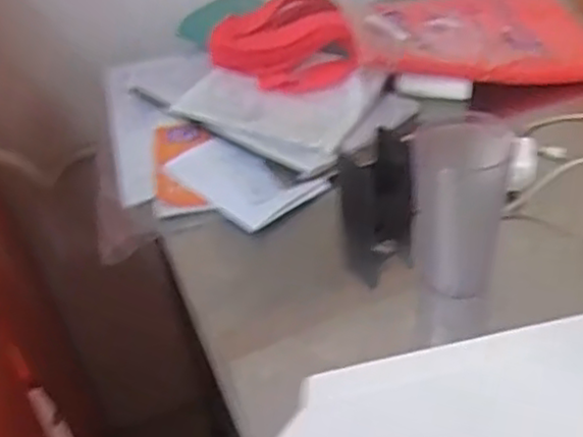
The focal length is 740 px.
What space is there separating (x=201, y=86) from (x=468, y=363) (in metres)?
0.633

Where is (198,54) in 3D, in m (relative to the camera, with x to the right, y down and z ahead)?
(-0.123, -0.218, 1.003)

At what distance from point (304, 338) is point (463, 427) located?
0.413 m

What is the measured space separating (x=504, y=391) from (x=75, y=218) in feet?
3.014

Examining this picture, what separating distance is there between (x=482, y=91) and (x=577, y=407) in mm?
574

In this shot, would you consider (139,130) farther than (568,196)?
Yes

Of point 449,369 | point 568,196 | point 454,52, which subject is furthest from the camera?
point 454,52

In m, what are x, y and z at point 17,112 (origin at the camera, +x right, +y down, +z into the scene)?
(-0.373, -0.145, 1.052)

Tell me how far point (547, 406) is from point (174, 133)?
576 millimetres

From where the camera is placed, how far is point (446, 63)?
844mm

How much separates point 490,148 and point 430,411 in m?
0.272

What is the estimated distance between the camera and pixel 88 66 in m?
1.122

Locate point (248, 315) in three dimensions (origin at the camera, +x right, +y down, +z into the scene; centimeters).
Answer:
(-4.4, 10.0, 76.6)

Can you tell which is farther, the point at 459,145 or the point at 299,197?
the point at 299,197

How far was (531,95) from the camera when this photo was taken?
0.905 metres

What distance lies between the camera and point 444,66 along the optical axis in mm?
846

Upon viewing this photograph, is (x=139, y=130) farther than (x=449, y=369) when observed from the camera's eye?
Yes

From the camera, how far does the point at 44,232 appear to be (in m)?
1.150

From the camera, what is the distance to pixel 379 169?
73.7 cm

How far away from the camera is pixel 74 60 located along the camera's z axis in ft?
3.611

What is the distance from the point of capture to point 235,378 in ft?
2.516

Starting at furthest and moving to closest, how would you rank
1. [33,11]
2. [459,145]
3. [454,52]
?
1. [33,11]
2. [454,52]
3. [459,145]

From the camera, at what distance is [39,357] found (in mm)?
1210
